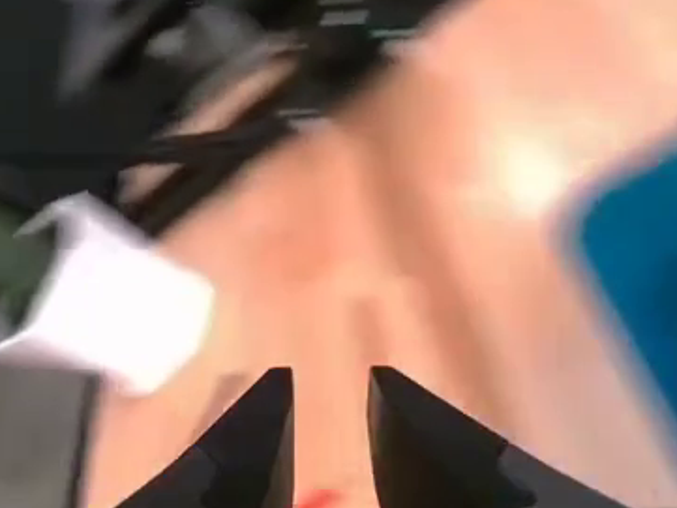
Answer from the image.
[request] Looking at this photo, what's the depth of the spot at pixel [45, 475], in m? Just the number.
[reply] 2.310
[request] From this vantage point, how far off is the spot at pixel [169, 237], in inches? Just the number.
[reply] 26.0
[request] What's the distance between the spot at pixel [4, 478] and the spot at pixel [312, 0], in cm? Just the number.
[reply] 273.6
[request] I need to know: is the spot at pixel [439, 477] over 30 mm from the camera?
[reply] yes
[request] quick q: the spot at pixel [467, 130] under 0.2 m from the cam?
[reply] no
